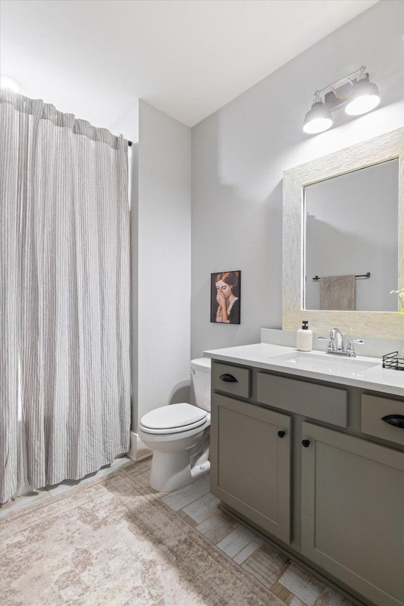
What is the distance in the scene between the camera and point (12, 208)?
1738mm

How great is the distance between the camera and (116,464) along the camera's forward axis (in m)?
2.17

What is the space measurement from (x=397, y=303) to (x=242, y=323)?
3.22 ft

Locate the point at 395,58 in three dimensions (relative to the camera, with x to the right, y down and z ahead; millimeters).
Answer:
(908, -1148, 1445)

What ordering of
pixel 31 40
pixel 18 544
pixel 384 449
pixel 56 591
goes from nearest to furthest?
1. pixel 384 449
2. pixel 56 591
3. pixel 18 544
4. pixel 31 40

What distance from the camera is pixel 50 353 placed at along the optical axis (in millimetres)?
1884

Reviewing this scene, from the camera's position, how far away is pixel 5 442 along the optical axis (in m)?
1.69

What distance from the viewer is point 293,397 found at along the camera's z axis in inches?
49.7

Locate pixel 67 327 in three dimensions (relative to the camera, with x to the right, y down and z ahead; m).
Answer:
(-0.85, 0.15, 1.95)

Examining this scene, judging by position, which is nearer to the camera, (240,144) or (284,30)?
(284,30)

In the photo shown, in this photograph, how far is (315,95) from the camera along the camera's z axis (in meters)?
1.71

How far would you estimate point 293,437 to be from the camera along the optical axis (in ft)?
4.21

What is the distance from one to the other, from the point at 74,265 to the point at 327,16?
6.43ft

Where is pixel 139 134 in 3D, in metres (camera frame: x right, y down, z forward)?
(-0.46, -1.23, 2.26)

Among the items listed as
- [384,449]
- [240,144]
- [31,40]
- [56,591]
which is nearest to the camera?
[384,449]

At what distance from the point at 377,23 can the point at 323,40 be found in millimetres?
298

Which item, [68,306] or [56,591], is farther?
[68,306]

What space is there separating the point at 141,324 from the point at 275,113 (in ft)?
5.49

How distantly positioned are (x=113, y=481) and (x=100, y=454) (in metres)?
0.19

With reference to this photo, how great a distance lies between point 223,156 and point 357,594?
2515 millimetres

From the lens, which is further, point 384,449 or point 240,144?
point 240,144

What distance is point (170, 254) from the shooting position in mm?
2471

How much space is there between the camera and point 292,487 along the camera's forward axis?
4.19ft
